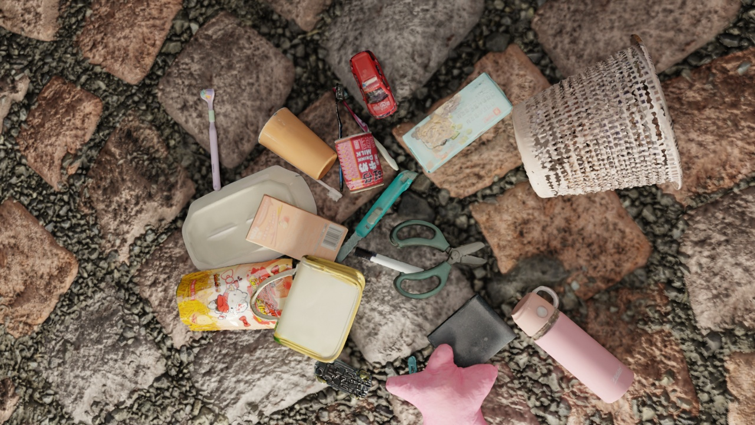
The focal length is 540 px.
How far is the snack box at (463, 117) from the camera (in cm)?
90.0
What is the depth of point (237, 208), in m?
0.96
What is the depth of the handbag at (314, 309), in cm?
93.0
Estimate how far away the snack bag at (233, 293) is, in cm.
97.2
